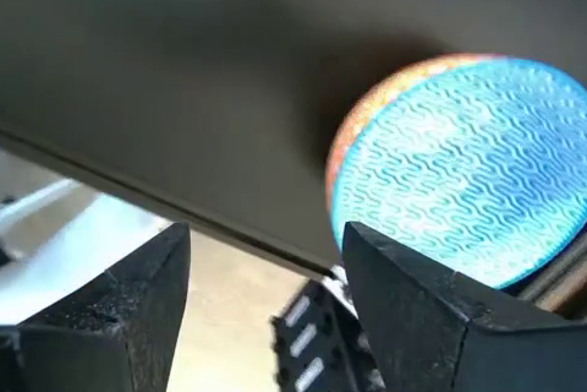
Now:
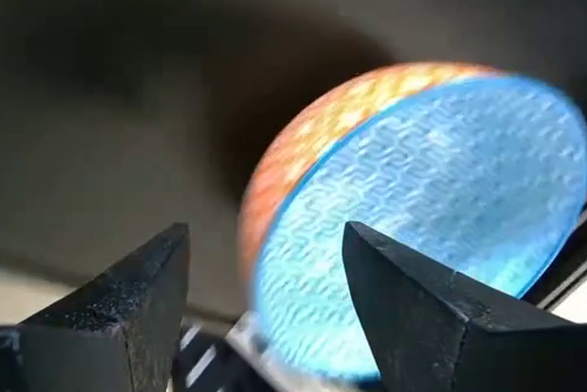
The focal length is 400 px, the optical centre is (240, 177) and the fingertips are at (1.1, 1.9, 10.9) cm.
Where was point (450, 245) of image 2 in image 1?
[507, 206]
